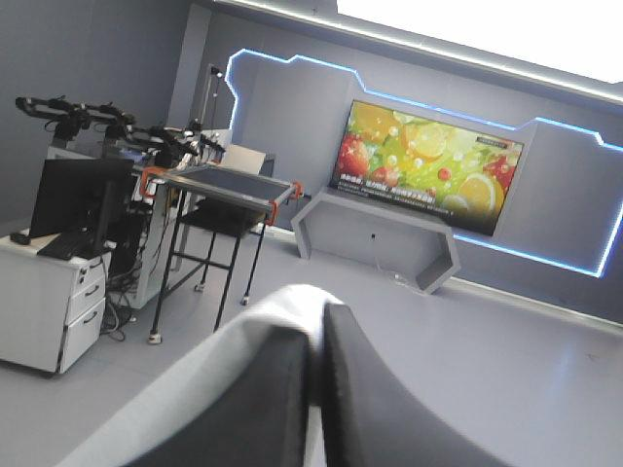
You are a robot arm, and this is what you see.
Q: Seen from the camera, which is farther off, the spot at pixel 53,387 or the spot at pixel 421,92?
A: spot at pixel 421,92
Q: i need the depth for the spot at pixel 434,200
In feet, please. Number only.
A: 17.0
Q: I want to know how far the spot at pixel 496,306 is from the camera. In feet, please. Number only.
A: 16.8
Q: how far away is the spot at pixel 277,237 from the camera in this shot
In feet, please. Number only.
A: 17.8
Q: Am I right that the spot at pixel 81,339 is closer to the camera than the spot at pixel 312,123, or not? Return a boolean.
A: true
